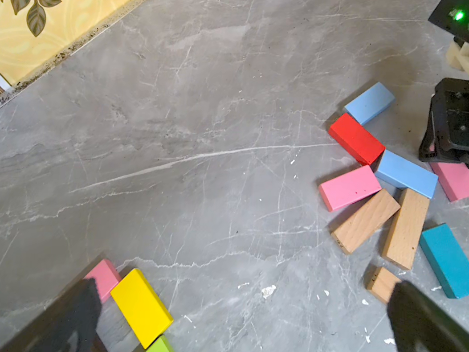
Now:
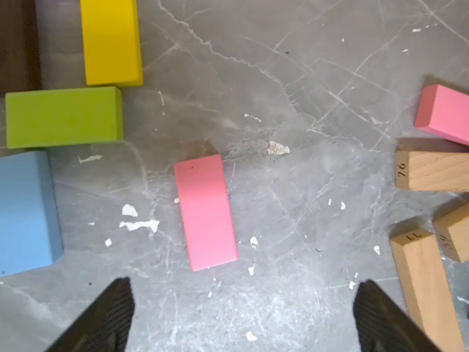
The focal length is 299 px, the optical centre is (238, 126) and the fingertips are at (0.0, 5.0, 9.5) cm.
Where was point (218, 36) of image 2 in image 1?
[197, 255]
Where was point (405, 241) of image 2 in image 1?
[372, 284]
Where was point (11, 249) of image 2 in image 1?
out of view
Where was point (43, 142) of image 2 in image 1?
out of view
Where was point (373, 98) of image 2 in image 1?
[297, 215]
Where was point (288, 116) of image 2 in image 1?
[261, 266]
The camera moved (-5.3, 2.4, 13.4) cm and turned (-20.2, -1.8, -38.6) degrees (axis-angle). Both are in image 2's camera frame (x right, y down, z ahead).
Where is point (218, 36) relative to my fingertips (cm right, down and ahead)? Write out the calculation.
In image 1: (197, 255)
Lens distortion: small, but non-square pixels can throw off triangulation
Depth ~ 19.8 cm
Right of the camera ~ -1.3 cm
Down from the camera ~ -5.6 cm
Offset = (right, down, depth) - fingertips = (-1.3, -5.6, 19.8) - (0.0, 5.0, 9.5) = (-1.3, -10.6, 10.3) cm
Would the fingertips close on that exact spot? no
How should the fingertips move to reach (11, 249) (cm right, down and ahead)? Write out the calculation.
In image 1: out of view, so can't triangulate
Depth ~ 16.3 cm
Right of the camera ~ -12.4 cm
Down from the camera ~ 6.3 cm
Offset = (right, down, depth) - fingertips = (-12.4, 6.3, 16.3) - (0.0, 5.0, 9.5) = (-12.4, 1.3, 6.8) cm
Would the fingertips close on that exact spot? no
